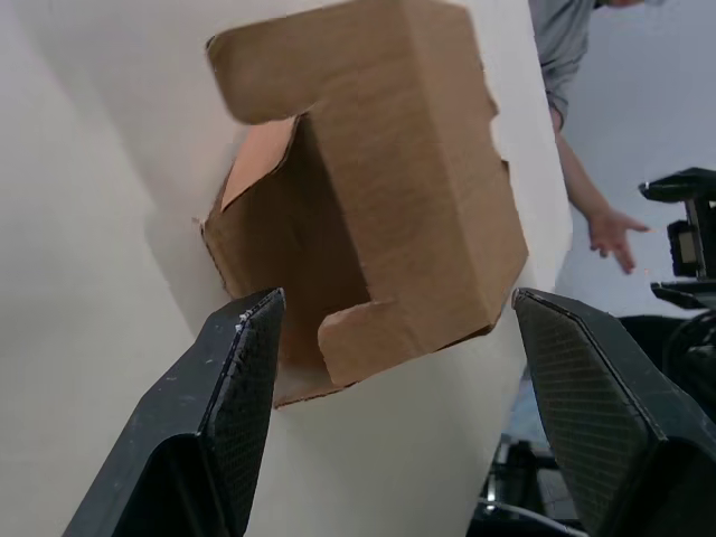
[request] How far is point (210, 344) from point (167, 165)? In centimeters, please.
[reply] 7.0
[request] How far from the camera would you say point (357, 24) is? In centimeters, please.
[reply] 9.8
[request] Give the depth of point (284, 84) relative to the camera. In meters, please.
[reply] 0.099
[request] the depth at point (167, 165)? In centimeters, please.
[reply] 12.0
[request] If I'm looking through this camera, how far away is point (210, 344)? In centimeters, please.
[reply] 7.0
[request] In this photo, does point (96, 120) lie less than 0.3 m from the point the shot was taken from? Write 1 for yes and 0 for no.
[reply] 1
